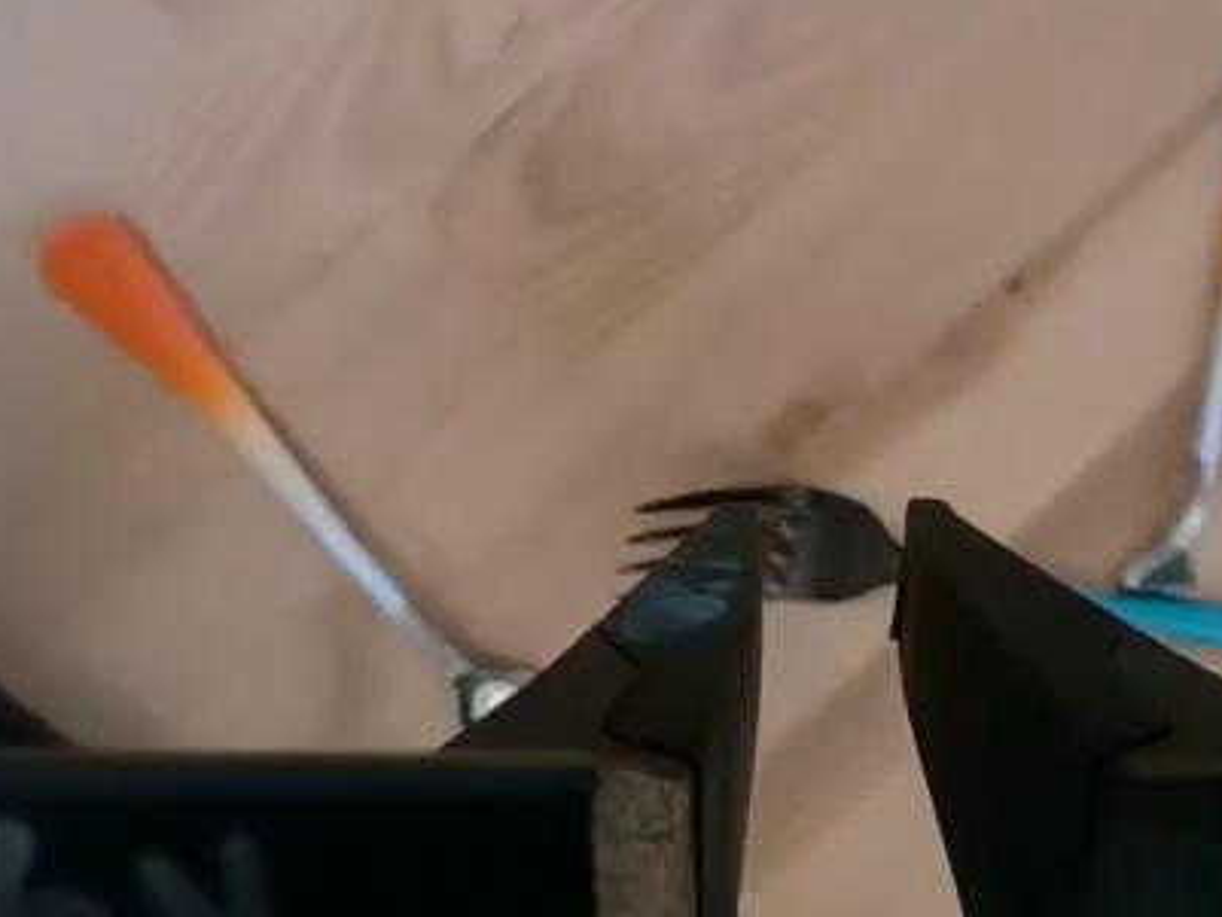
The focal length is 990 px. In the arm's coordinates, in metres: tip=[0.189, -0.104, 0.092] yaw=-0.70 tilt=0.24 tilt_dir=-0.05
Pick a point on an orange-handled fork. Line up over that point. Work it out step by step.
Orange-handled fork: at (108, 275)
Going straight down, the gripper lands at: (677, 369)
Error right in the image ≈ -0.110 m
Error up in the image ≈ 0.022 m
Image right, in the arm's axes = (cos(yaw), sin(yaw)) = (cos(-0.70), sin(-0.70)) = (0.765, -0.644)
Image up, in the arm's axes = (-sin(yaw), cos(yaw)) = (0.644, 0.765)
Move = error right × image right + error up × image up = -0.110 × (0.765, -0.644) + 0.022 × (0.644, 0.765) = (-0.070, 0.088) m
Goal = tip + move = (0.189, -0.104) + (-0.070, 0.088) = (0.119, -0.016) m
Distance to move = √((-0.070)² + 0.088²) = 0.112 m
Lined up to begin with (within 0.02 m)? 0.112 ≥ 0.02, so no
